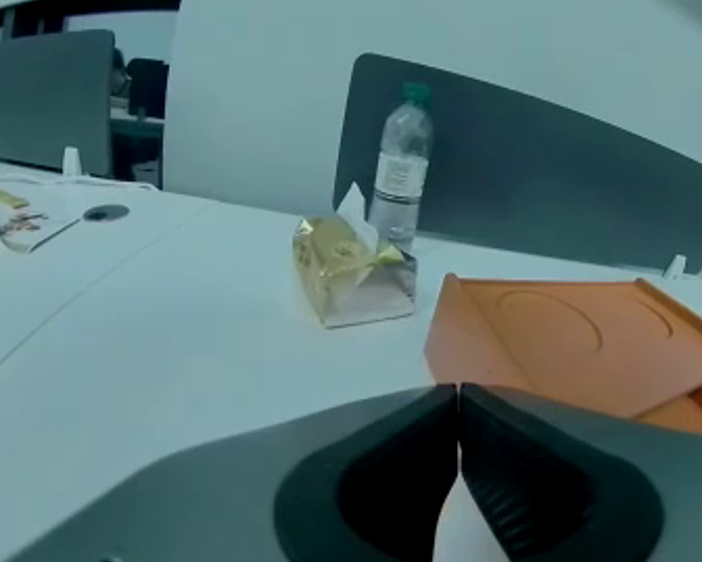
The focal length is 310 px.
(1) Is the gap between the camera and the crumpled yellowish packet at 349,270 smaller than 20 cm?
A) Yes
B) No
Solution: B) No
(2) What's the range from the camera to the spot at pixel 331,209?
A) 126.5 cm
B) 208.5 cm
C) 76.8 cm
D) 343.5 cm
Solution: C) 76.8 cm
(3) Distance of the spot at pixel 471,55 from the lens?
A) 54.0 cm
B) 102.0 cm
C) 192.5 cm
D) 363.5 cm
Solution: A) 54.0 cm
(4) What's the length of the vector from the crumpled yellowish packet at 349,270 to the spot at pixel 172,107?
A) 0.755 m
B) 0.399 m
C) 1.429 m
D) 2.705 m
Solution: A) 0.755 m
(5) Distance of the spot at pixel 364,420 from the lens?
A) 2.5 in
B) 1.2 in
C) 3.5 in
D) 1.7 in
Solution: C) 3.5 in
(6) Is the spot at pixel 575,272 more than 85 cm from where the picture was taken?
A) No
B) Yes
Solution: A) No
